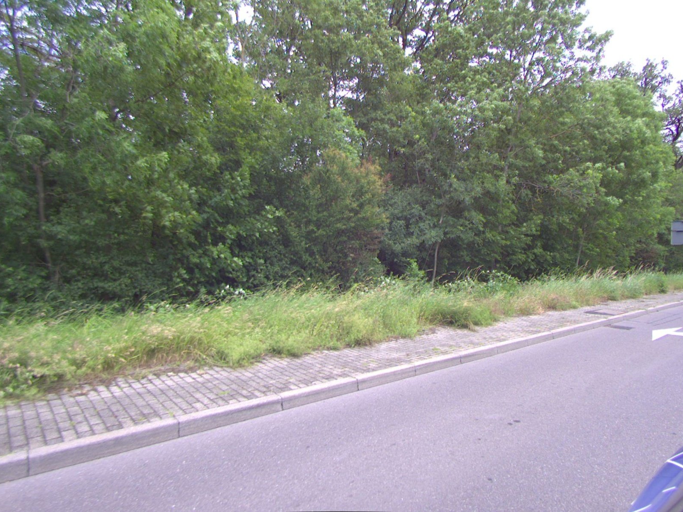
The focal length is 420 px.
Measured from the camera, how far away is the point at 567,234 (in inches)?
898

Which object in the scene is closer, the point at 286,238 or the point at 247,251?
the point at 247,251

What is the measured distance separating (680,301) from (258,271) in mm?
13611

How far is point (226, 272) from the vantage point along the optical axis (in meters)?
11.4

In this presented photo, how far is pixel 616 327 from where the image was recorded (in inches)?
361

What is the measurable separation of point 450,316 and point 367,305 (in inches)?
81.3

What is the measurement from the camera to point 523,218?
66.9 feet

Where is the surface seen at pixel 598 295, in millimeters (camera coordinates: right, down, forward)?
(8220, 1210, 13597)

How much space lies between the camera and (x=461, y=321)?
8305 millimetres

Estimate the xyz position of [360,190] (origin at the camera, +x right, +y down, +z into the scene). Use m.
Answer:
(0.54, -1.76, 11.90)

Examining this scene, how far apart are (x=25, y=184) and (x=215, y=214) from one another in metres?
4.00

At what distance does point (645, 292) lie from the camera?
51.8 feet

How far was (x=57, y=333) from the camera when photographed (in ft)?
19.2

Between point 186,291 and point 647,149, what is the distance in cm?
2127

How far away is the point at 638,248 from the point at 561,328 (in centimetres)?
2976

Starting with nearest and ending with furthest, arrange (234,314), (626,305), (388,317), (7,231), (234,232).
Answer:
(234,314) < (388,317) < (7,231) < (234,232) < (626,305)

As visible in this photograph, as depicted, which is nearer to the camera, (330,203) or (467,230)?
(330,203)

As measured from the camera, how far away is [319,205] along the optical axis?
12.4 metres

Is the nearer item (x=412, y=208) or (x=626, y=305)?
(x=626, y=305)

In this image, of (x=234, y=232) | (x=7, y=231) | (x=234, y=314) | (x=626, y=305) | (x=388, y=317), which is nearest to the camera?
(x=234, y=314)

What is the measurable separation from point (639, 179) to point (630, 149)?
1.87 m

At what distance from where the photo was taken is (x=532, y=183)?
21.3 m

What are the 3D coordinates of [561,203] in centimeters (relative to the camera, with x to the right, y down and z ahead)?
(1055, -244, 2038)
